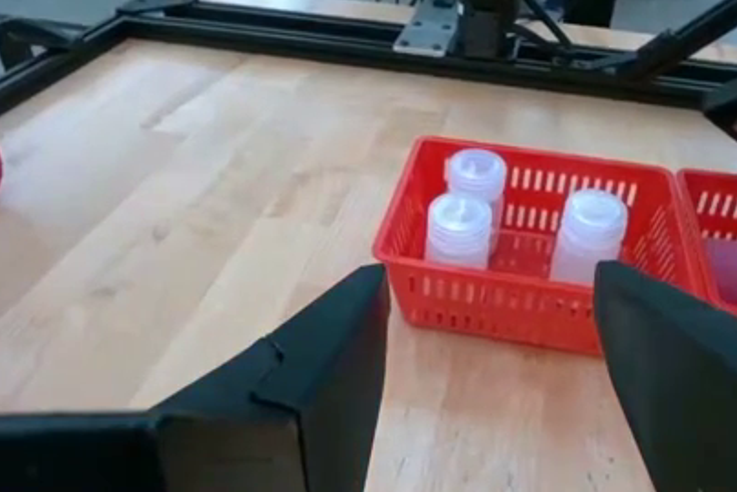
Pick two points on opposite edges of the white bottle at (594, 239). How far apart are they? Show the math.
Physical span ≈ 3.1 cm
Endpoints: (560, 230), (620, 246)
Span in pixels = √((620 − 560)² + (246 − 230)²) = 62 px
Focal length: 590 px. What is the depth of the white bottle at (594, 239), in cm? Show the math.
Distance from the camera = focal length × physical span / span in pixels = 590 × 3.1 / 62 = 29.5 cm
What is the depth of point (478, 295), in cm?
28.2
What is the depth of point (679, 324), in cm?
7.7
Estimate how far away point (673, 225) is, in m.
0.312
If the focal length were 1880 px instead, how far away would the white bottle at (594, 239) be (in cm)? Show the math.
Distance from the camera = focal length × physical span / span in pixels = 1880 × 3.1 / 62 = 94.0 cm
